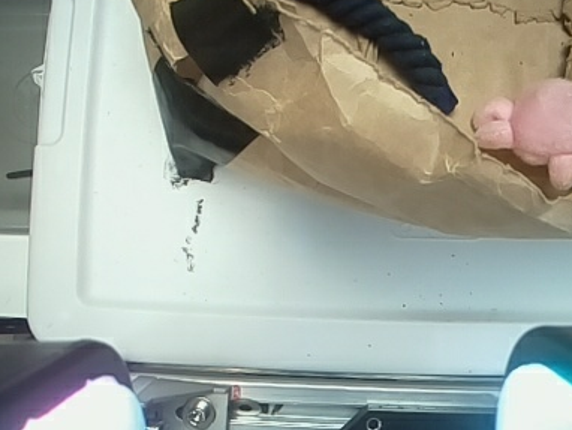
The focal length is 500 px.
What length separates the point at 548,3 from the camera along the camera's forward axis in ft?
0.819

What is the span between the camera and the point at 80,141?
25.9 centimetres

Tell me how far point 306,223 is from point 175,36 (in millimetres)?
130

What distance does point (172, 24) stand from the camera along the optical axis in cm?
14.0

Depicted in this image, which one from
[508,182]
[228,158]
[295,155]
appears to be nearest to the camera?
[508,182]

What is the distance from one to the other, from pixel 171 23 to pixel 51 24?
164 mm

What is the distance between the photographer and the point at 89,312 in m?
0.254

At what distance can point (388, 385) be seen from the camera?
240mm

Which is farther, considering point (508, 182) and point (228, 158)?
point (228, 158)

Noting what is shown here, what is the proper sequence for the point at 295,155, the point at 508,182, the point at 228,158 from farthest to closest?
1. the point at 228,158
2. the point at 295,155
3. the point at 508,182

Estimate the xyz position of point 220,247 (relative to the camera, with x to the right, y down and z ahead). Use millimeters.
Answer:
(-33, 17, 252)

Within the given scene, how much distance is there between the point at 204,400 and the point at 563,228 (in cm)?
18.2

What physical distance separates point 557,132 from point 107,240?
0.729 ft

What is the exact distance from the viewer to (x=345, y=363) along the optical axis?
0.244 meters

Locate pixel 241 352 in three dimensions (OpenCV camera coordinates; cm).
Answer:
(-2.2, 6.9, 24.8)

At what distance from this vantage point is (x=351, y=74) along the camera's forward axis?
0.413 ft

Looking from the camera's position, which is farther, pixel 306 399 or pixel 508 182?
pixel 306 399

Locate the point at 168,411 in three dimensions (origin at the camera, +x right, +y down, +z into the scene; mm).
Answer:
(-56, 94, 238)

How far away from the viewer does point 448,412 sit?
23.0 centimetres

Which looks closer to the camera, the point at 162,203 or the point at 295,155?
the point at 295,155

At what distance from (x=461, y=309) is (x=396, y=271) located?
38mm

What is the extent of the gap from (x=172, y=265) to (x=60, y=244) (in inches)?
2.36

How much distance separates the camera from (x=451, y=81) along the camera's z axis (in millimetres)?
252
